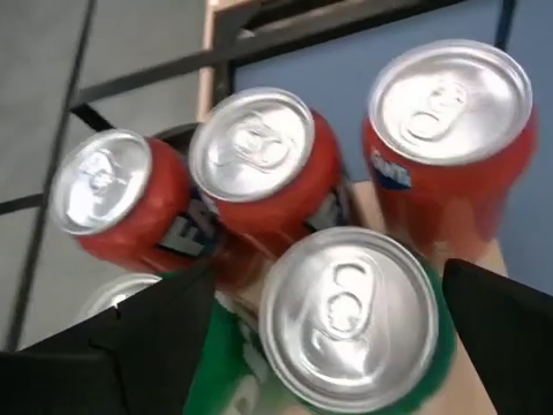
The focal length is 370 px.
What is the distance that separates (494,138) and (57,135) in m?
2.095

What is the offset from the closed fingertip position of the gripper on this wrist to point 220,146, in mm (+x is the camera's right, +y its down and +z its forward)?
(-39, -45, 50)

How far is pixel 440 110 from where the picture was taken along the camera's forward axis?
0.130 m

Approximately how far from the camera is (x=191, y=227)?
184 mm

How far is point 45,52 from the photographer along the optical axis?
2241mm

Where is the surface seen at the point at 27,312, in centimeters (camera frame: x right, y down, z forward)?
(-97.6, 41.4, 149.5)

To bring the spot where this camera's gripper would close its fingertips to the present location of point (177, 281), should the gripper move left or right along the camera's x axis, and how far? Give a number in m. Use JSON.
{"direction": "left", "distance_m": 0.039}

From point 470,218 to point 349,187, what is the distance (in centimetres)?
5.2

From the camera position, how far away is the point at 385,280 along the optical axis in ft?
0.352

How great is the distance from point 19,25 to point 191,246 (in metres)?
3.094

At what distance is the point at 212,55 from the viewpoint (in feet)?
0.594

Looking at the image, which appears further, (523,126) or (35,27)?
(35,27)

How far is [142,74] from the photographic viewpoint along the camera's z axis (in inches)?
7.42

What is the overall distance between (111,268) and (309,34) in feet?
4.228

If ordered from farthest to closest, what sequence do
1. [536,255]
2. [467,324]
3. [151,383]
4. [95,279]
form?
1. [95,279]
2. [536,255]
3. [467,324]
4. [151,383]

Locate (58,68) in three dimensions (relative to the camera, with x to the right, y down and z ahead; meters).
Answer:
(-1.204, -0.767, 2.111)

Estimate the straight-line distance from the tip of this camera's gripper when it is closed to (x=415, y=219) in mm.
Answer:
64

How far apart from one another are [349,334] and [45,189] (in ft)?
6.319

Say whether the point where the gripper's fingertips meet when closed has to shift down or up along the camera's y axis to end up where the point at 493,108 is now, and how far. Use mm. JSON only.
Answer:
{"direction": "up", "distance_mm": 54}

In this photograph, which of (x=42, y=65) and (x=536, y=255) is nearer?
(x=536, y=255)

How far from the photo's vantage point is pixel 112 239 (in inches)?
6.68

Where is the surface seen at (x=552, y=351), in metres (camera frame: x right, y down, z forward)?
(0.050, 0.026, 0.065)

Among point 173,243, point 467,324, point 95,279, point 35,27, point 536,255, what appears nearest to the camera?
point 467,324

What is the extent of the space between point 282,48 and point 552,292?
1.123 feet

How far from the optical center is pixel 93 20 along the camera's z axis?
220.0 cm

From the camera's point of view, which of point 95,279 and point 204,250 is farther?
point 95,279

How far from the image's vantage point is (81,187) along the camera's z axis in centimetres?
17.8
